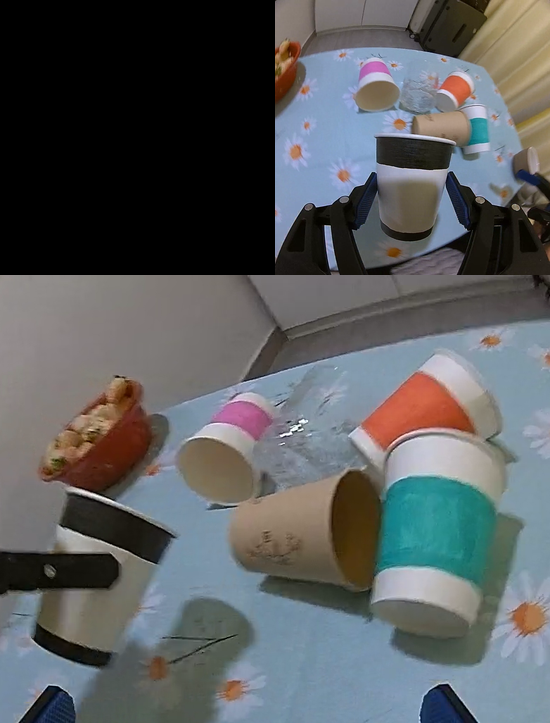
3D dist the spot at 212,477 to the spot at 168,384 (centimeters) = 89.7
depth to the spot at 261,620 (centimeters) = 28.2
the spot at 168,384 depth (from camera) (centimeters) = 117.6
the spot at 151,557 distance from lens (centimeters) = 23.5
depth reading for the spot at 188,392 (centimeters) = 124.4
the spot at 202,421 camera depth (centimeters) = 53.3
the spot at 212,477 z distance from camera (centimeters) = 37.0
